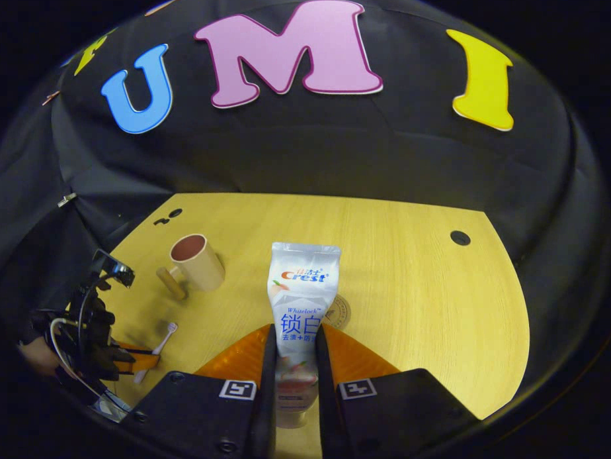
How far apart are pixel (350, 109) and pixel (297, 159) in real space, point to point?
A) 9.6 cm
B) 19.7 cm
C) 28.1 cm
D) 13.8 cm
B

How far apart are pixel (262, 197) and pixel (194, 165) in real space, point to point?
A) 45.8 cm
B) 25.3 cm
B

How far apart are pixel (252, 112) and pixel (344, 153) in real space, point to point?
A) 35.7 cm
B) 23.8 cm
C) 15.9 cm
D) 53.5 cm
B

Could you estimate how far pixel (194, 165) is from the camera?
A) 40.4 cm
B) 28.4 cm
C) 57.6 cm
C

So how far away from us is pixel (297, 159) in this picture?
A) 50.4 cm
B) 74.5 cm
A

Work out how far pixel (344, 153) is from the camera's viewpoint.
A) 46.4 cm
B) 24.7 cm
A

